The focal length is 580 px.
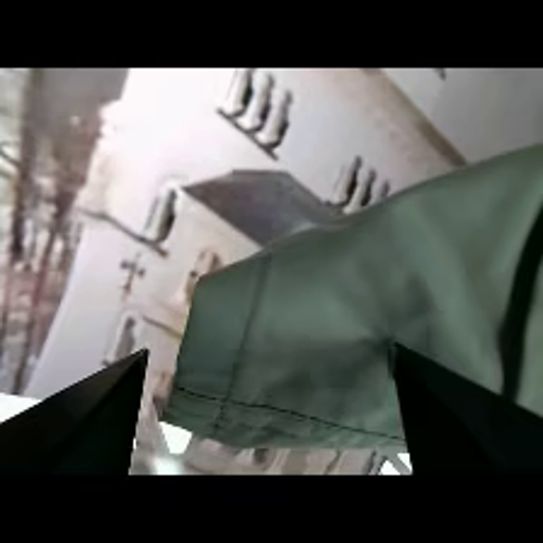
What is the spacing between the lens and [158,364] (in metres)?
0.174

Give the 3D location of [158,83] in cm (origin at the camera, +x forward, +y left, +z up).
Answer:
(13.9, 2.3, 4.7)

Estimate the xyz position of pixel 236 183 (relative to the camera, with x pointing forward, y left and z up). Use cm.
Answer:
(15.9, 0.5, 2.7)

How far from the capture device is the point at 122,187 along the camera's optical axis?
0.146 meters

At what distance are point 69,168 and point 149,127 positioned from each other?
2.2 centimetres

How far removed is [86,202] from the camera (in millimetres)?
145

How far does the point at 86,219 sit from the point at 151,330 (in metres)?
0.038

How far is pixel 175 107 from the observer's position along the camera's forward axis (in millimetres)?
143

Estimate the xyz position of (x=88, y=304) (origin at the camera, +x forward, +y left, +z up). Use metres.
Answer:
(0.158, 0.045, -0.006)

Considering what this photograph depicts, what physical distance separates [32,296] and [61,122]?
4.6 centimetres

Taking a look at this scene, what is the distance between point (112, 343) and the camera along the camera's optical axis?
0.542 feet

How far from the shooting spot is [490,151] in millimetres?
186

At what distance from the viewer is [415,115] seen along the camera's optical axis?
0.169 metres

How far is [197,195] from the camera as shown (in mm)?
156

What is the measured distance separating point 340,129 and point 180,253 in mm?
56

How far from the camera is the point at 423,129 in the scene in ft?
0.566

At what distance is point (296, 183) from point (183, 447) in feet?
0.299

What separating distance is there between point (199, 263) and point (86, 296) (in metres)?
0.032
